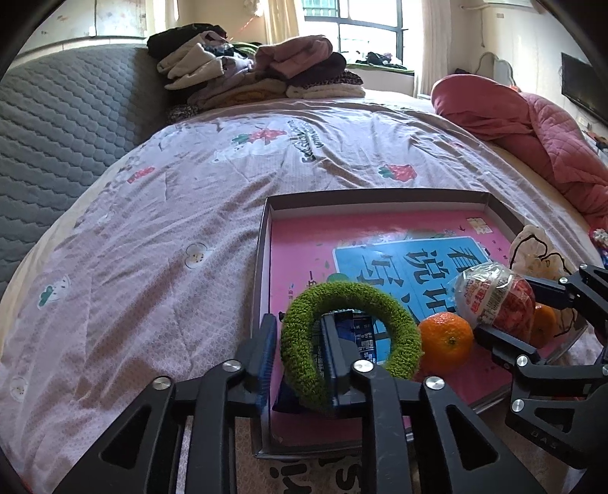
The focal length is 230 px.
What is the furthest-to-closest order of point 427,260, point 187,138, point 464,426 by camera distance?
point 187,138, point 427,260, point 464,426

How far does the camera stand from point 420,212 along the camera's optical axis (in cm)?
24.6

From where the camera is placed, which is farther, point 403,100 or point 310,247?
point 403,100

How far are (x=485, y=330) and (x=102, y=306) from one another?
1.058 feet

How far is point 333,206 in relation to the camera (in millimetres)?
245

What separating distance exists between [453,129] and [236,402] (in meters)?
0.730

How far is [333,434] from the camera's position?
106 millimetres

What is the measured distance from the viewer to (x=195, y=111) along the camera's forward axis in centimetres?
87.6

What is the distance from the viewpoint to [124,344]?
0.477ft

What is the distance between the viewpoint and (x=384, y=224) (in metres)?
0.235

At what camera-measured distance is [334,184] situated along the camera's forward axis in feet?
0.983

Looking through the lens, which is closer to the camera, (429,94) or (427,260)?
(427,260)

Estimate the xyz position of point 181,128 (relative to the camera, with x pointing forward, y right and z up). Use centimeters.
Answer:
(60.0, -38.5, 42.8)

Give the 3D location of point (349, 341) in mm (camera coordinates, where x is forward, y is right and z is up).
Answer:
(94, 21, -34)

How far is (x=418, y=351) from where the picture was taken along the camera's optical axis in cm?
9.8

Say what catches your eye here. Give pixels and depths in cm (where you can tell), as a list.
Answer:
- black cord (531, 235)
- blue snack packet (360, 334): 12.7 cm
- pink quilt (532, 125)
- shallow box lid (266, 235): 20.8 cm

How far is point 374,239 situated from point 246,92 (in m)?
1.061

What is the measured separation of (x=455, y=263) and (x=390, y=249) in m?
0.069
